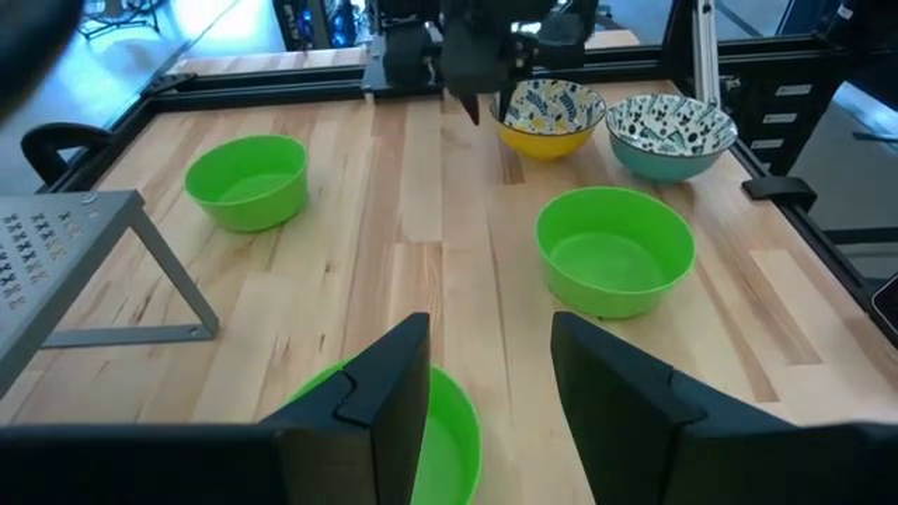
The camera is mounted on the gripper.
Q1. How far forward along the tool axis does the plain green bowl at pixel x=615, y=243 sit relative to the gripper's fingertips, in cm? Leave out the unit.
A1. 28.7

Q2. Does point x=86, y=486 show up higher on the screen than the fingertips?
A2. no

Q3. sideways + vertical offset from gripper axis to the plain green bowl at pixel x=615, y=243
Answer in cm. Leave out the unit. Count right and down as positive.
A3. 13.4, 7.1

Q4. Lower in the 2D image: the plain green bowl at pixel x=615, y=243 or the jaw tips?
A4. the jaw tips

